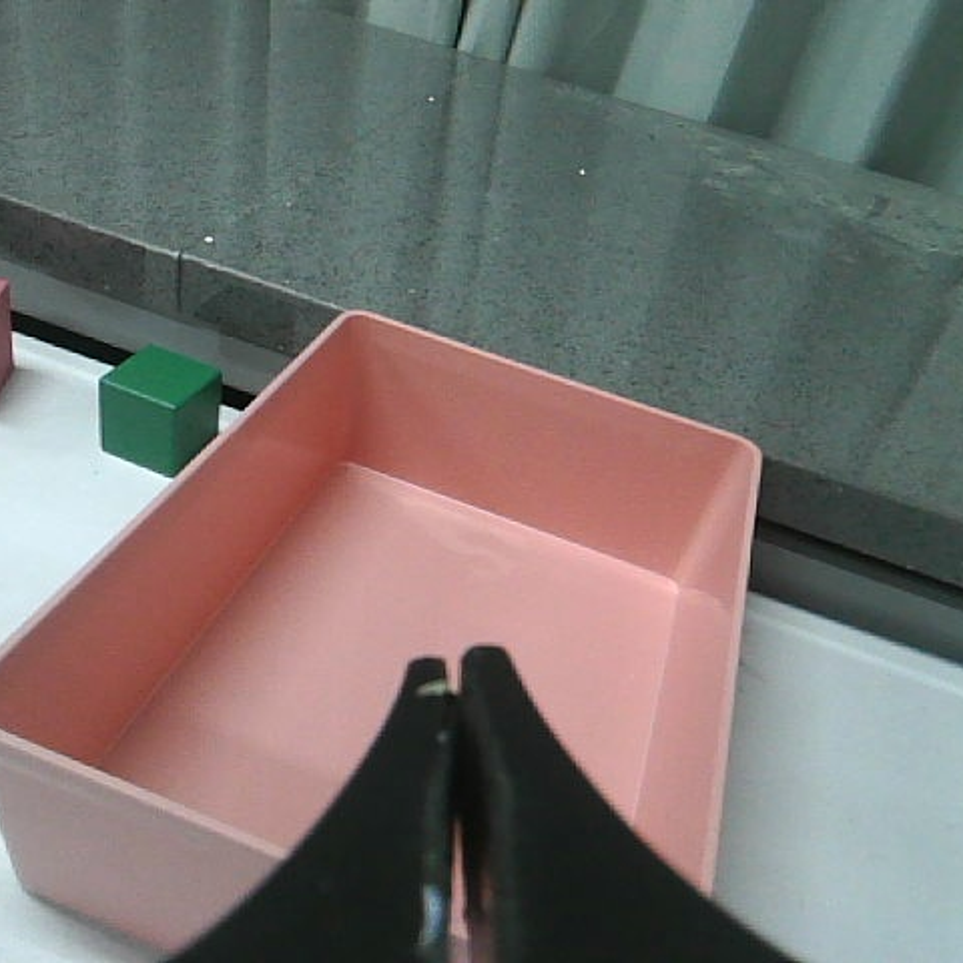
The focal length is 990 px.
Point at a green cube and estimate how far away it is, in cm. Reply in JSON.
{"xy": [161, 400], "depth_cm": 54.2}
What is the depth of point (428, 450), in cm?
57.7
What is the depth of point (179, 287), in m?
0.59
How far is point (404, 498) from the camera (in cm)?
58.1
